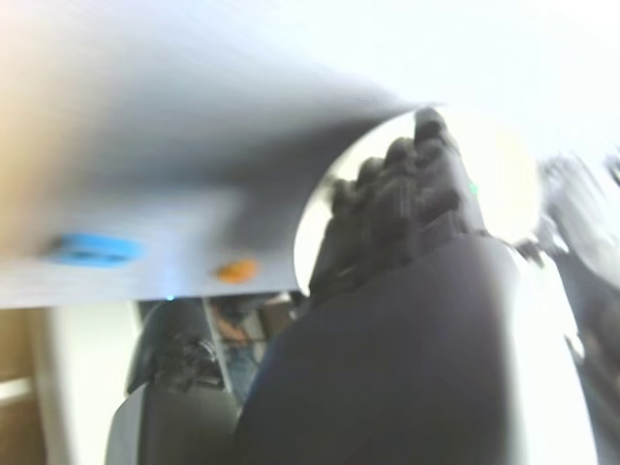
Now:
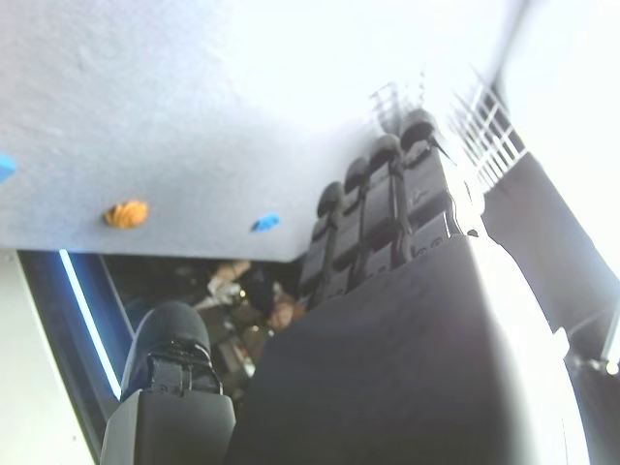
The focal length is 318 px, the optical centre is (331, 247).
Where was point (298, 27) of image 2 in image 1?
[477, 91]
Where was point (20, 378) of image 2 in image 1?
[120, 395]
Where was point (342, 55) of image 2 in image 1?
[513, 113]
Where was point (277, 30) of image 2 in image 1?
[451, 98]
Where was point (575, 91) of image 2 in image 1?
out of view
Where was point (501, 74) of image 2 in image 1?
out of view
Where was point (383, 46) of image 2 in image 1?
[565, 98]
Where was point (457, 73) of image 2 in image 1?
out of view
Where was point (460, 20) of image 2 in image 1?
out of view
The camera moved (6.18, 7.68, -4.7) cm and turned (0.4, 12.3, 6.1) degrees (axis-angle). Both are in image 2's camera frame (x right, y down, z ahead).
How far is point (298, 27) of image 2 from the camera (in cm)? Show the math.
Same point in image 1: (477, 91)
Lens distortion: small
Without the rotation = (477, 91) rotated by (-0.4, -12.3, -6.1) degrees = (385, 94)
Parallax in x = 385 - 298 = 87 px
Pixels from centre = 385 - 331 = 54 px
Depth = (focal length * move right - pixels from centre * move ahead) / parallax = (318 * 6.18 - 54 * (-4.7)) / 87 = (1965.24 - (-253.8)) / 87 = 2219.04 / 87 = 25.5 cm
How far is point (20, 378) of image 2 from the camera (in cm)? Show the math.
Same point in image 1: (120, 395)
Lens distortion: too large to triangulate
Depth by eye: about 45.0 cm
